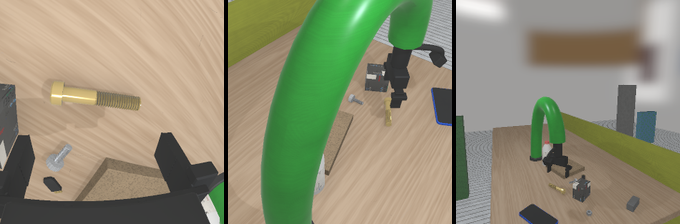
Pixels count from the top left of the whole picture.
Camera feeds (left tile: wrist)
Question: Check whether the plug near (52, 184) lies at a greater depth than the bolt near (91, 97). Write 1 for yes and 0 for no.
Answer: 1

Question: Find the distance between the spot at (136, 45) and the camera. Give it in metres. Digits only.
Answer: 0.17

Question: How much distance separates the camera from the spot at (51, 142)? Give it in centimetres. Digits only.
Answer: 22

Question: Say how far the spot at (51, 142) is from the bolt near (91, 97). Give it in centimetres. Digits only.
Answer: 9

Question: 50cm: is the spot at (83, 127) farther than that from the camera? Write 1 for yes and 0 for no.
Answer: 0

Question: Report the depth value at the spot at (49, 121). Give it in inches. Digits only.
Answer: 8

